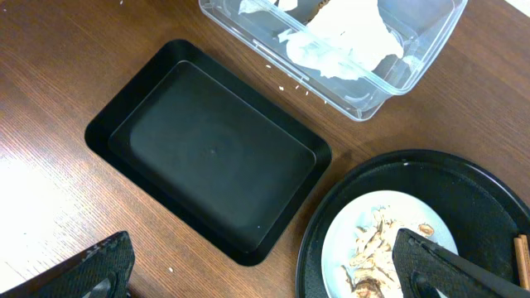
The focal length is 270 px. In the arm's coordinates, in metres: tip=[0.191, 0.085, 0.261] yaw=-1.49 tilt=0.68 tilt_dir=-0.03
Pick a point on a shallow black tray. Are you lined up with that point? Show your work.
Shallow black tray: at (227, 161)
Going straight down, the gripper lands at: (245, 219)
Offset right in the picture ≈ -0.027 m
Offset up in the picture ≈ 0.078 m
Picture right, in the arm's axes = (cos(yaw), sin(yaw)) = (cos(-1.49), sin(-1.49)) = (0.081, -0.997)
Picture up, in the arm's axes = (-sin(yaw), cos(yaw)) = (0.997, 0.081)
Move = offset right × picture right + offset up × picture up = -0.027 × (0.081, -0.997) + 0.078 × (0.997, 0.081) = (0.076, 0.033) m
Target = tip + move = (0.191, 0.085) + (0.076, 0.033) = (0.267, 0.118) m
Length of the move = √(0.076² + 0.033²) = 0.083 m
Lined up (within 0.02 m)? 0.083 ≥ 0.02, so no
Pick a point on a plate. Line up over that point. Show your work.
Plate: at (407, 210)
Going straight down, the gripper lands at: (245, 219)
Offset right in the picture ≈ 0.225 m
Offset up in the picture ≈ 0.012 m
Picture right, in the arm's axes = (cos(yaw), sin(yaw)) = (cos(-1.49), sin(-1.49)) = (0.081, -0.997)
Picture up, in the arm's axes = (-sin(yaw), cos(yaw)) = (0.997, 0.081)
Move = offset right × picture right + offset up × picture up = 0.225 × (0.081, -0.997) + 0.012 × (0.997, 0.081) = (0.030, -0.223) m
Target = tip + move = (0.191, 0.085) + (0.030, -0.223) = (0.221, -0.138) m
Length of the move = √(0.030² + (-0.223)²) = 0.225 m
Lined up to begin with (within 0.02 m)? 0.225 ≥ 0.02, so no
